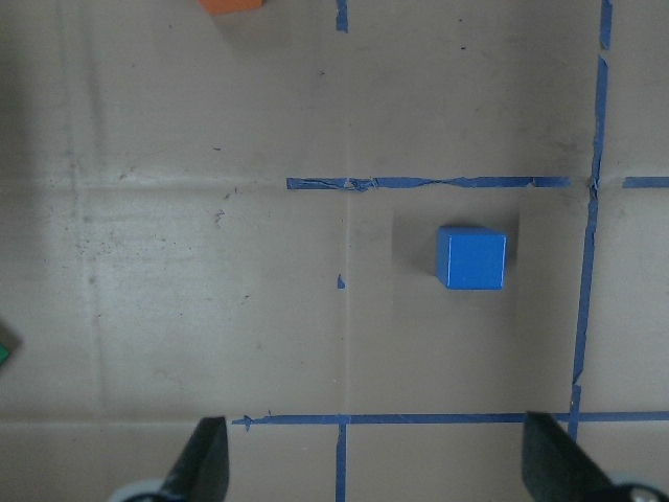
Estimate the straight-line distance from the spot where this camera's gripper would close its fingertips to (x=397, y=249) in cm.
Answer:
31.6

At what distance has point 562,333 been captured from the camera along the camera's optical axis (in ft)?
1.581

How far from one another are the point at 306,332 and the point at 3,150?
332 millimetres

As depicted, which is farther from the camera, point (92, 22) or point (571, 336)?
point (571, 336)

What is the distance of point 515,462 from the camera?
0.505m

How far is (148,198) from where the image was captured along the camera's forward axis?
0.459 m

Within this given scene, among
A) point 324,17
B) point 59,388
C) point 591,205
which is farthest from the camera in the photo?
point 59,388

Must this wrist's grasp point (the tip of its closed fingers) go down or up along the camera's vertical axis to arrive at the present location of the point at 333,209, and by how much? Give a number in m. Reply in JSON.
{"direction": "up", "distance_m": 0.097}

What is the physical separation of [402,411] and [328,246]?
0.186 m

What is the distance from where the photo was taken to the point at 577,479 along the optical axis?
11.1 cm

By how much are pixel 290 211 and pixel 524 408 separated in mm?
309

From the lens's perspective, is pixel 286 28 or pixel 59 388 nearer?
pixel 286 28

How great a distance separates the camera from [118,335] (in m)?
0.482

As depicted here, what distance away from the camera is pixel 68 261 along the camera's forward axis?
469 millimetres

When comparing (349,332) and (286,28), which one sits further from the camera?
(349,332)

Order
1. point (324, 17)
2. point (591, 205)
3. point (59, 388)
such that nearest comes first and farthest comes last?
point (324, 17) → point (591, 205) → point (59, 388)

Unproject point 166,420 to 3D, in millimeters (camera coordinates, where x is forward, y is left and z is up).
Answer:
(497, 174, -174)

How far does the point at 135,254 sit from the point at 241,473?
0.821ft

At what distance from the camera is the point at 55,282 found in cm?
47.3

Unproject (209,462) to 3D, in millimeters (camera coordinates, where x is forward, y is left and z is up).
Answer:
(126, 33, -55)

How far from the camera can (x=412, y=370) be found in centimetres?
48.8

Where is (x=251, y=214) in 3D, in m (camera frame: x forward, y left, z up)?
(0.462, 0.081, 0.034)

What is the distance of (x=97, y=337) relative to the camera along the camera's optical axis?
1.581 ft

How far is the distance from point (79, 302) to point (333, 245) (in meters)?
0.255

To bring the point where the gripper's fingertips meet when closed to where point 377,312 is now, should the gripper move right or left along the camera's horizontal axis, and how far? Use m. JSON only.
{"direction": "right", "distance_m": 0.029}

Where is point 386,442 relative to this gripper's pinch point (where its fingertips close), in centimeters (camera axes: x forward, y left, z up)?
(34.1, -3.9, -14.0)

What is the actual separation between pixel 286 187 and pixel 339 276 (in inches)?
3.89
